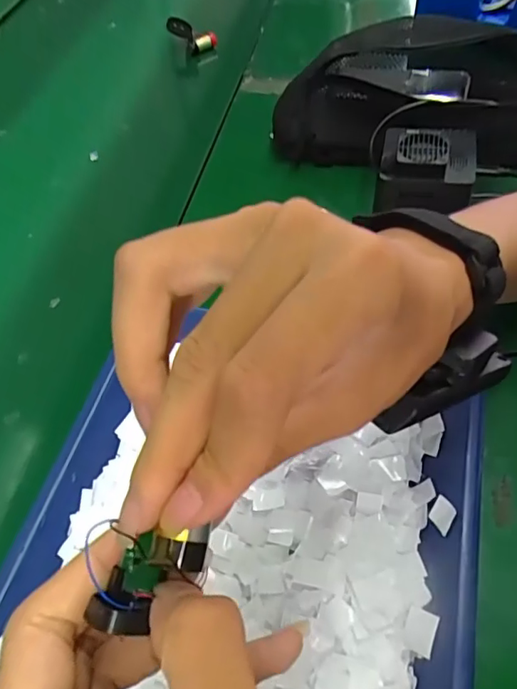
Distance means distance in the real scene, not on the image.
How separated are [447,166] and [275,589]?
1.124 feet

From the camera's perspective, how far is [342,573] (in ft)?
0.941

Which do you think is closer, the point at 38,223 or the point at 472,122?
the point at 472,122

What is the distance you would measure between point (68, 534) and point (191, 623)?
223 mm

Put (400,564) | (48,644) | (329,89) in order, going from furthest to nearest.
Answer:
(329,89) > (400,564) > (48,644)

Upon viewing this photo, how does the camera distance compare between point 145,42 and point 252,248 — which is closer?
point 252,248

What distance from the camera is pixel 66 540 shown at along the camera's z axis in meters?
0.311

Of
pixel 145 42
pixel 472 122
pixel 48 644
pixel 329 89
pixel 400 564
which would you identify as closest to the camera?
pixel 48 644

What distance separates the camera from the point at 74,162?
1.855ft

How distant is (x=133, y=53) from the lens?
2.337 feet

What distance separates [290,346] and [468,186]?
1.200 ft

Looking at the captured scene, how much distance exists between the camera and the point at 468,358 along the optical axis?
209 millimetres

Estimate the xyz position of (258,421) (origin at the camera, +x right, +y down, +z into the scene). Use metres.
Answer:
(0.000, 0.018, 0.122)

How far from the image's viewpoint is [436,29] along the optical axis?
0.504 metres

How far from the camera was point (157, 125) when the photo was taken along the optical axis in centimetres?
77.7

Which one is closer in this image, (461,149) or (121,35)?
(461,149)

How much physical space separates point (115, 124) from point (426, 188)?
20.83 inches

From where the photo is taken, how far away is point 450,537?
27.7 cm

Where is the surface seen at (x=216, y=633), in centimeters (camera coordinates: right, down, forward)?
(-1.0, 6.7, 12.0)

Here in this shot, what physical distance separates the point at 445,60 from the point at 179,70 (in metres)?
0.379

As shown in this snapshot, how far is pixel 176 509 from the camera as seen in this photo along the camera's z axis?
13.7 centimetres

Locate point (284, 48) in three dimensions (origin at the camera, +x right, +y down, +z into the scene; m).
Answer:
(0.033, -0.376, 0.651)

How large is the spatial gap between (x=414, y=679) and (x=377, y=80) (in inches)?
20.42
